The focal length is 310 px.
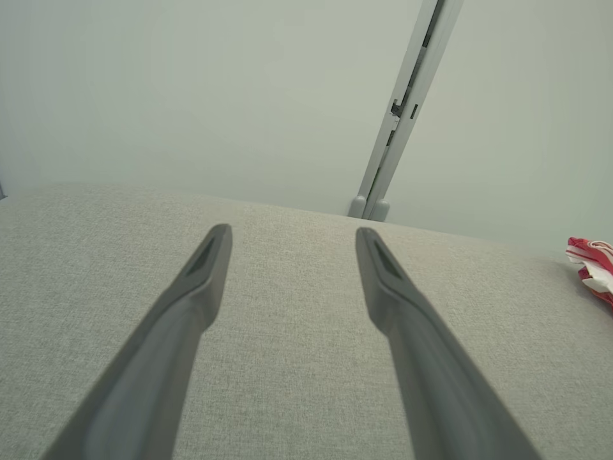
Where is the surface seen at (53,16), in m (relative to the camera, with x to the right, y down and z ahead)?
(-0.523, -0.442, 0.566)

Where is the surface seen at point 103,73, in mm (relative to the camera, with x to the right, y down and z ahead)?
(-453, -349, 637)

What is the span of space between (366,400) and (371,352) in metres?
0.044

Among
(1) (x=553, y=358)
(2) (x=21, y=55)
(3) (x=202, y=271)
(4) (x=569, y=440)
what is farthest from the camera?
(2) (x=21, y=55)

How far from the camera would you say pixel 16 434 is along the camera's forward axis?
17.1 centimetres

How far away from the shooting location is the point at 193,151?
2.484 feet

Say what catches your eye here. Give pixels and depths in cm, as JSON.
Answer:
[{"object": "wall", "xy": [194, 96], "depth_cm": 68.6}]

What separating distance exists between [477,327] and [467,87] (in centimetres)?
62.6

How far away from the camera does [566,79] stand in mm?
739

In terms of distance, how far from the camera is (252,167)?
0.795 metres

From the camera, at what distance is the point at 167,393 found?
0.060 m

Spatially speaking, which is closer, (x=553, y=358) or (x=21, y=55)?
(x=553, y=358)

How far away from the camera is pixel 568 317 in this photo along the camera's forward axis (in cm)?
38.9

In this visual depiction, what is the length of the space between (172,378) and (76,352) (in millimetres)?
221

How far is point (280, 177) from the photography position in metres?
0.819

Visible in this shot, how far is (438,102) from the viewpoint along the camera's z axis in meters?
0.750

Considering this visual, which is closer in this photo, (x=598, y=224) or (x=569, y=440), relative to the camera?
(x=569, y=440)

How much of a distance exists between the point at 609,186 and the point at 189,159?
117.1 centimetres
